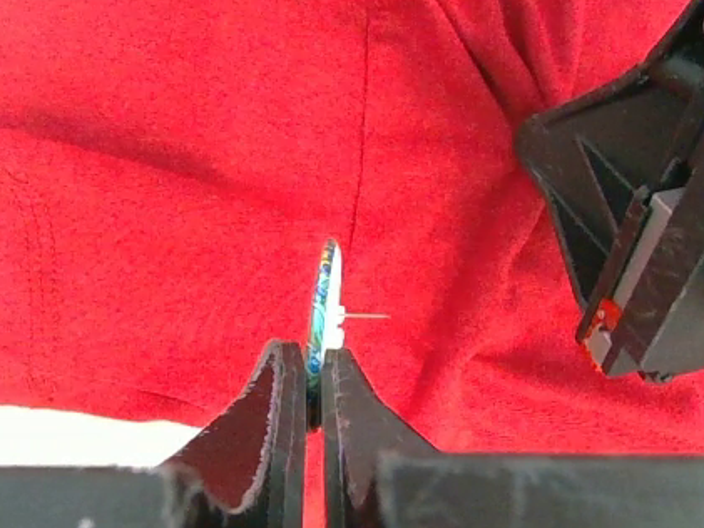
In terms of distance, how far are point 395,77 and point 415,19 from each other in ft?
0.06

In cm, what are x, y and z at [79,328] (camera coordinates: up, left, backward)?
(-2.0, 8.3, -19.6)

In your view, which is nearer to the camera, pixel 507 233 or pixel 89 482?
pixel 89 482

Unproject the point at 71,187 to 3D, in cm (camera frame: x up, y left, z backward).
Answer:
(2.1, 7.9, -18.1)

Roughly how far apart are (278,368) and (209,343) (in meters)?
0.08

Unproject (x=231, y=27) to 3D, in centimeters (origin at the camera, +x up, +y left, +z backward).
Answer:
(7.2, 3.7, -20.0)

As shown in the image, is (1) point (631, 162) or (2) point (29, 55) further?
(2) point (29, 55)

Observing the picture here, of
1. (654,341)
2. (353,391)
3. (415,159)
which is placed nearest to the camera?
(353,391)

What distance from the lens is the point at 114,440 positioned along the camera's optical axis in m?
0.20

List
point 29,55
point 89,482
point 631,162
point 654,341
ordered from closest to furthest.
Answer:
point 89,482
point 654,341
point 631,162
point 29,55

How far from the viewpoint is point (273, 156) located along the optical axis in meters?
0.20

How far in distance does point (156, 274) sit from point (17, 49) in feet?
0.25

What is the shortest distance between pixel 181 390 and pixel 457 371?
0.300 feet

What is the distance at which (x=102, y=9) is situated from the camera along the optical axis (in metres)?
0.19

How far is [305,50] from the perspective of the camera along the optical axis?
0.20m

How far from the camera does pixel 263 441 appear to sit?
0.293ft

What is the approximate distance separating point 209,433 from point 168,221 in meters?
0.11

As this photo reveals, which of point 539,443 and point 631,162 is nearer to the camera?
point 631,162

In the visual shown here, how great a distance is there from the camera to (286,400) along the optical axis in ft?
0.35

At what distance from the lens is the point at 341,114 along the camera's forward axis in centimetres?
20.9

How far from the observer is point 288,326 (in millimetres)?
209

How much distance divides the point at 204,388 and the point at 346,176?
8.1cm

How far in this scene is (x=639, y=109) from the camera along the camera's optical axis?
159mm
